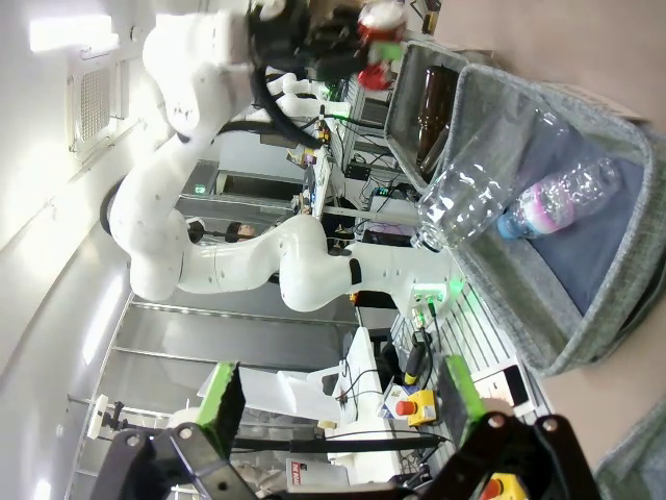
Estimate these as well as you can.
What is the distance between the camera and the spot at (290,26)?
37.9 centimetres
In the actual world, the spot at (281,203) is how far from the spot at (563,440)?
536.4 centimetres
how far away is the spot at (281,203) from the camera in this shot
532.1 centimetres
Need the farther of the spot at (563,440) and the spot at (409,351) from the camera.
the spot at (409,351)
Which has the larger depth value, the spot at (613,15) or the spot at (63,20)?
the spot at (63,20)
Straight-line distance, the spot at (409,351) to the spot at (105,400)?
76.0 centimetres
The spot at (290,26) to the spot at (63,20), how far?
225.5 centimetres
How far does the camera sit from the spot at (105,400)?
49.7 centimetres
